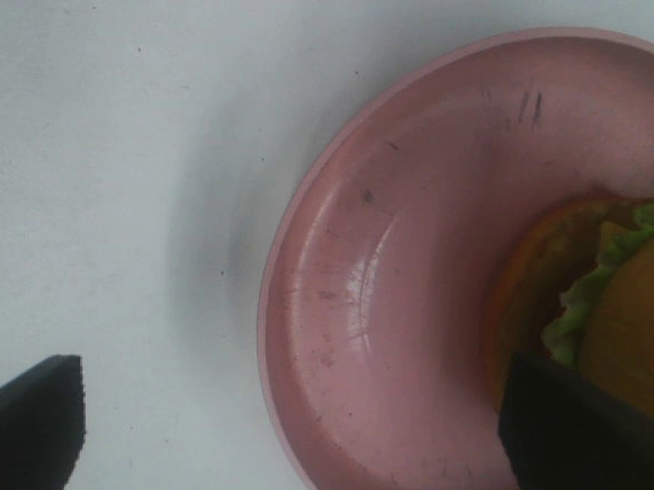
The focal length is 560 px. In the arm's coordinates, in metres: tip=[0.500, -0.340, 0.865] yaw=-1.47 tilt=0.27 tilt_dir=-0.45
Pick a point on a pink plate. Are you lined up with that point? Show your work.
Pink plate: pixel (527, 121)
Where the gripper would land: (258, 313)
Offset right in the picture: about 0.097 m
Offset up in the picture: about 0.067 m
Picture right, in the arm's axes = (cos(yaw), sin(yaw)) = (cos(-1.47), sin(-1.47)) = (0.101, -0.995)
Picture up, in the arm's axes = (-sin(yaw), cos(yaw)) = (0.995, 0.101)
Move = offset right * picture right + offset up * picture up = 0.097 * (0.101, -0.995) + 0.067 * (0.995, 0.101) = (0.076, -0.090) m
New position = tip + move = (0.500, -0.340) + (0.076, -0.090) = (0.576, -0.430) m
Length of the move = sqrt(0.076^2 + (-0.090)^2) = 0.118 m
Lined up (within 0.02 m)? 0.118 >= 0.02, so no
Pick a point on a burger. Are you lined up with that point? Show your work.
Burger: pixel (578, 304)
Where the gripper would land: (258, 313)
Offset right in the picture: about 0.097 m
Offset up in the picture: about 0.007 m
Picture right, in the arm's axes = (cos(yaw), sin(yaw)) = (cos(-1.47), sin(-1.47)) = (0.101, -0.995)
Picture up, in the arm's axes = (-sin(yaw), cos(yaw)) = (0.995, 0.101)
Move = offset right * picture right + offset up * picture up = 0.097 * (0.101, -0.995) + 0.007 * (0.995, 0.101) = (0.017, -0.096) m
New position = tip + move = (0.500, -0.340) + (0.017, -0.096) = (0.517, -0.436) m
Length of the move = sqrt(0.017^2 + (-0.096)^2) = 0.097 m
Lined up (within 0.02 m)? 0.097 >= 0.02, so no
